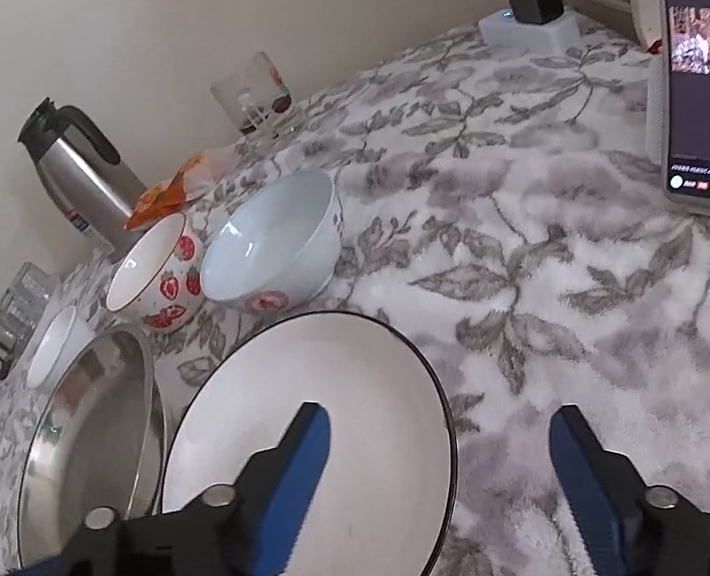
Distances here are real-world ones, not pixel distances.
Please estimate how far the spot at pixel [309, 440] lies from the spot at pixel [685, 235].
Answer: 0.201 m
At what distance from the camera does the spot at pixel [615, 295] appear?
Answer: 0.180 m
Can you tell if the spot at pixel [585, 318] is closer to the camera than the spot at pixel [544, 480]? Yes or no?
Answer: no
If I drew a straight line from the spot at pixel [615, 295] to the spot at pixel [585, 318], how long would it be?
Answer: 0.019 m
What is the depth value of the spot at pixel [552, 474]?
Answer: 0.151 m
